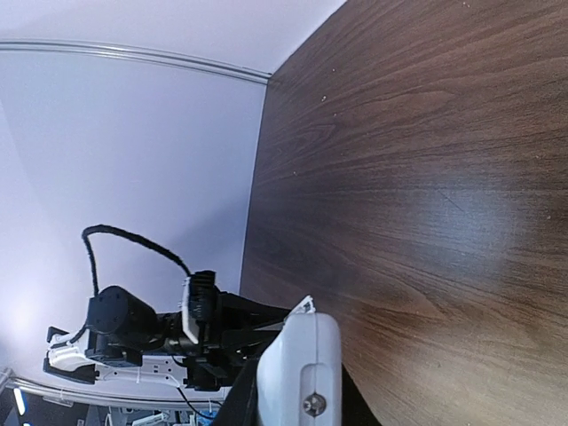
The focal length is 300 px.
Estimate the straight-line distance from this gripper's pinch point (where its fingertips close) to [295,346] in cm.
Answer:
3.4

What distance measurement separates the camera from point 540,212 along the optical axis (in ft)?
0.478

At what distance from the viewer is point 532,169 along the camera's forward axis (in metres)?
0.153

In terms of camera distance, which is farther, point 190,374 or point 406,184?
point 190,374

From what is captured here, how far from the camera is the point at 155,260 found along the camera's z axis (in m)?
0.743

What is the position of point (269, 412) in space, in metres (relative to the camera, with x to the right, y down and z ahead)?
(-0.005, 0.050, 0.064)

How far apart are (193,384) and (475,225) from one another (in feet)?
1.966

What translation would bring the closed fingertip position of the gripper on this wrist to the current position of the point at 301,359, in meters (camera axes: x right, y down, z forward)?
(0.001, -0.020, -0.027)

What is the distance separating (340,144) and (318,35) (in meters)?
0.273

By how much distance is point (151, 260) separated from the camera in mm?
739

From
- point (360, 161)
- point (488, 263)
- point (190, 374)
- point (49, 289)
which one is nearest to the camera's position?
point (488, 263)

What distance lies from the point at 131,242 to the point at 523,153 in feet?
2.658

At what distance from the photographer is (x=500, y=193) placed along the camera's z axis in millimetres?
177

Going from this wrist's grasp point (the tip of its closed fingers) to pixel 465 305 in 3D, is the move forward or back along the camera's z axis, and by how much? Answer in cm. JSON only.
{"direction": "forward", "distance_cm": 10.0}

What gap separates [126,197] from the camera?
711 millimetres

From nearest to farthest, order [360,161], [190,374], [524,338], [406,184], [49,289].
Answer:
[524,338]
[406,184]
[360,161]
[190,374]
[49,289]

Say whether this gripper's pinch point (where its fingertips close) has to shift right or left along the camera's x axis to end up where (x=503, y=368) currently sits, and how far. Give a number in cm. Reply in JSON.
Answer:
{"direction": "right", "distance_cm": 14.5}

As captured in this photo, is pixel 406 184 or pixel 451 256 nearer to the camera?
pixel 451 256

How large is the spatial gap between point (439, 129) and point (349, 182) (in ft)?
0.476

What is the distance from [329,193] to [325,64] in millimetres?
231

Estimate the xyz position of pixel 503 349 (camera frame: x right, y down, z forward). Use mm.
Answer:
(146, 94, 153)

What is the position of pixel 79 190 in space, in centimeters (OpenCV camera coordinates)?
(-55.0, -5.5, 66.1)

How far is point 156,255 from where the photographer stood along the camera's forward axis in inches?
29.27

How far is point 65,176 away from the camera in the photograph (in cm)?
64.4

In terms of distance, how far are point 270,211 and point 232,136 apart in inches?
11.78

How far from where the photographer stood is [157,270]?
0.745m

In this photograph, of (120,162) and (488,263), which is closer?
(488,263)
